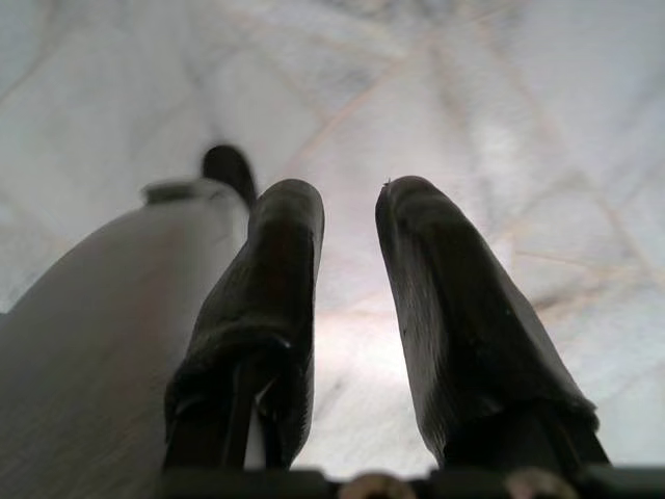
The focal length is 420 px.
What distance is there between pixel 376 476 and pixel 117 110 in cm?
61.8

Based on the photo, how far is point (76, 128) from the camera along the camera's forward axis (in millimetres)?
561

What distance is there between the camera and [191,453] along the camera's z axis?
0.234ft

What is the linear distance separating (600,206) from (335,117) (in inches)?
17.89

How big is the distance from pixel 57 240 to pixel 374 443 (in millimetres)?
580

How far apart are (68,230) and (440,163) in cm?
54.2

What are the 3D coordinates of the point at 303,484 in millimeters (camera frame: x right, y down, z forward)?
(-4, 32, 56)

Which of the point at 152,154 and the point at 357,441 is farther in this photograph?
the point at 357,441

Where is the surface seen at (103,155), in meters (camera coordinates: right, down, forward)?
(-0.312, -0.122, 0.571)

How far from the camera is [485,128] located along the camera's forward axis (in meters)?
0.63

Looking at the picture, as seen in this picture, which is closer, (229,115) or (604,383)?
(229,115)

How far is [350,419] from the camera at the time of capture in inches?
27.06

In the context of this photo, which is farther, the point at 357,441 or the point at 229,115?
the point at 357,441

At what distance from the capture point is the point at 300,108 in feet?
1.93

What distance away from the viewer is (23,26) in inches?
20.93

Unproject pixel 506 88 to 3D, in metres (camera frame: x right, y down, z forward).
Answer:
(0.258, -0.231, 0.621)

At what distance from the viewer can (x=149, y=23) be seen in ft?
1.80

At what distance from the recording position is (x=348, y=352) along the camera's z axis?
66.2cm

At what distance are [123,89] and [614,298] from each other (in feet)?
2.74

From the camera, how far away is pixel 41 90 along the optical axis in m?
0.55

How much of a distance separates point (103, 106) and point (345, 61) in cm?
33.2
